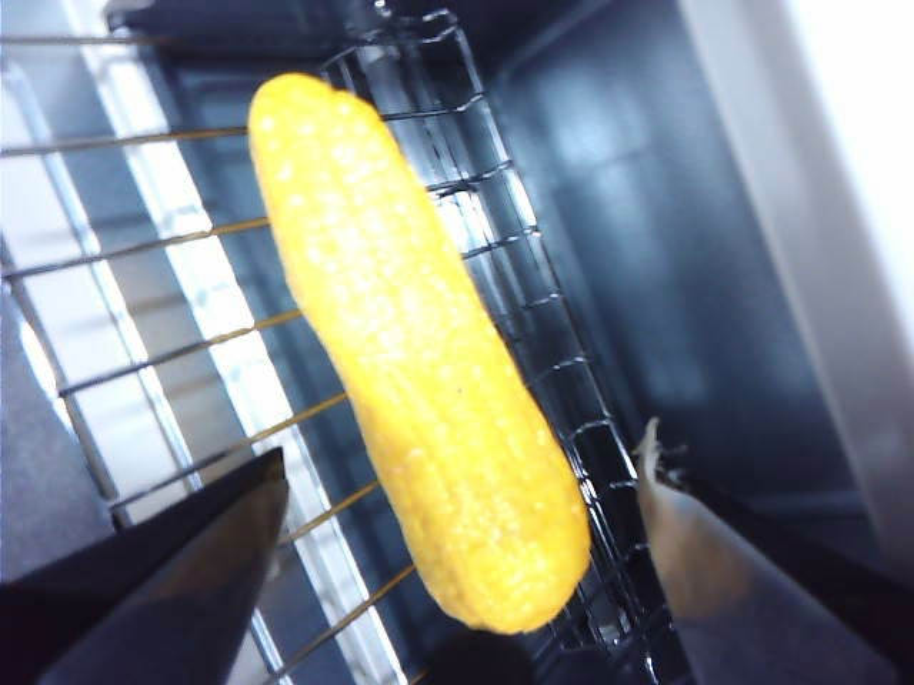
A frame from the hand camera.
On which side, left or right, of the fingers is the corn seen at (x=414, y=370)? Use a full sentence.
Relative to the end effector, the corn seen at (x=414, y=370) falls on the left.
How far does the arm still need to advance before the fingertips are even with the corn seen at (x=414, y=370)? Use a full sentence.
Looking down the gripper's axis, the fingertips are behind the corn seen at (x=414, y=370) by 1.0 centimetres.
